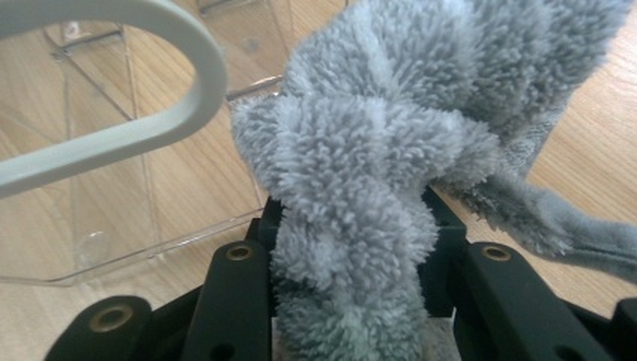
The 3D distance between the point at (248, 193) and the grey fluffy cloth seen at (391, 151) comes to 0.118 m.
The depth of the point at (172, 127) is 0.084 m.
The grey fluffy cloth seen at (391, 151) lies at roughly 0.068 m from the camera.
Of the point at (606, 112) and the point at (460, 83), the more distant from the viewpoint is the point at (606, 112).
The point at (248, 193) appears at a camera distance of 0.174 m.
